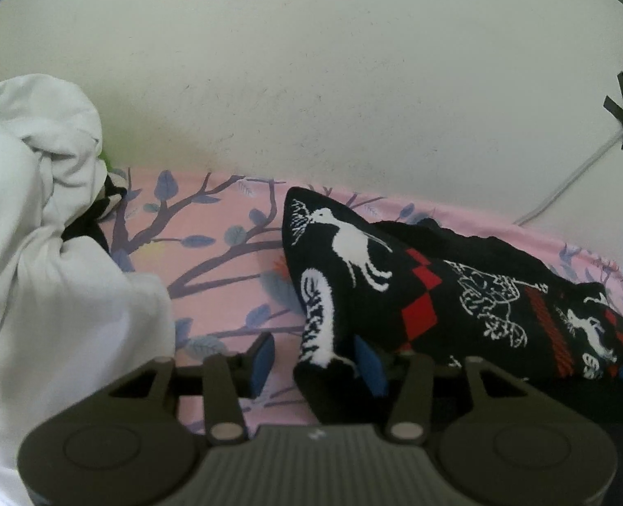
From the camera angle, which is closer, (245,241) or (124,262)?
(124,262)

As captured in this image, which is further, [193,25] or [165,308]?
[193,25]

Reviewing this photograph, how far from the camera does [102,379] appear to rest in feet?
0.328

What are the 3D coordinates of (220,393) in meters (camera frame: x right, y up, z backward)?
(-0.024, -0.037, -0.072)

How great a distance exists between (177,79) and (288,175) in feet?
0.495

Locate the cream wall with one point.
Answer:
(350,90)

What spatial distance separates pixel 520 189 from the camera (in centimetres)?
29.9

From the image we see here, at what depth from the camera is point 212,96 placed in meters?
0.249

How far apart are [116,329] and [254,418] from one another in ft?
0.247

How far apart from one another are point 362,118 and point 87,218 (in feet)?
0.818

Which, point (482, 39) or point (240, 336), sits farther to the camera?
point (482, 39)

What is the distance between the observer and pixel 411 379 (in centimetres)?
7.8

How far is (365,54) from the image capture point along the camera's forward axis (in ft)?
0.736

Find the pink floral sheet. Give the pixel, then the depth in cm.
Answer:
(211, 250), 21.5 cm

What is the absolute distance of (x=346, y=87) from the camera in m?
0.245

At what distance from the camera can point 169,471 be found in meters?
0.042

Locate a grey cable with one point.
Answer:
(563,189)

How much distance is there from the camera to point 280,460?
1.88 inches

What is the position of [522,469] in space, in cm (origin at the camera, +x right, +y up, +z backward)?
(4.1, -4.2, -3.7)

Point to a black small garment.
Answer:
[452,283]

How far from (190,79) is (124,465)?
0.293 metres
